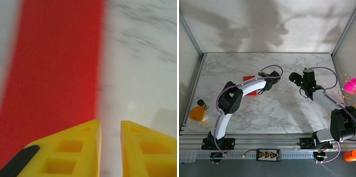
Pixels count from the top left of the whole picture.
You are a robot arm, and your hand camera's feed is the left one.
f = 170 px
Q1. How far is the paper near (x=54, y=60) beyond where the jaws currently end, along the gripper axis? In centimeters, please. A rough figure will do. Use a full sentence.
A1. The along-axis distance from the fingertips to the paper near (x=54, y=60) works out to 8 cm.

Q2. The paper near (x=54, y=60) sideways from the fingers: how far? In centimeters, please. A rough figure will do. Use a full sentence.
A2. With respect to the gripper tips, the lateral displacement of the paper near (x=54, y=60) is 5 cm to the left.

